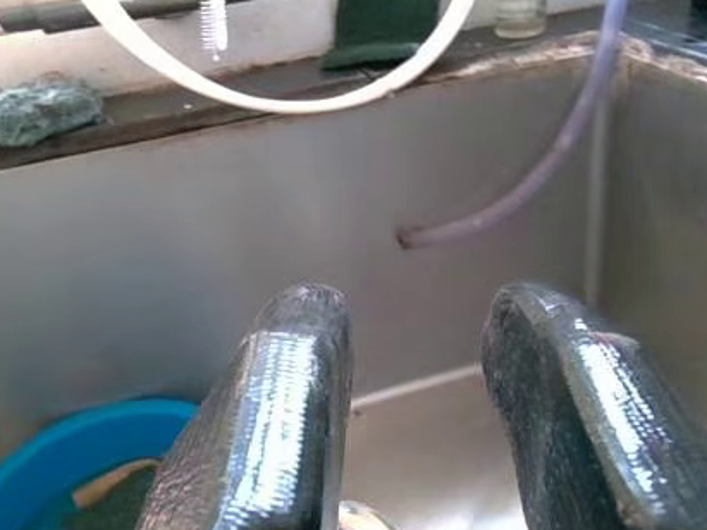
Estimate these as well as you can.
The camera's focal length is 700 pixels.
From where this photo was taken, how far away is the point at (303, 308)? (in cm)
8
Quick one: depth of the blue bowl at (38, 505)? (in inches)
16
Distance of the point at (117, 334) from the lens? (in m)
0.42
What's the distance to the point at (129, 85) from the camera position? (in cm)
40
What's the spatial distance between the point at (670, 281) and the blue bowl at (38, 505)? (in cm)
40
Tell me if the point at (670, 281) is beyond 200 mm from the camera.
Yes.
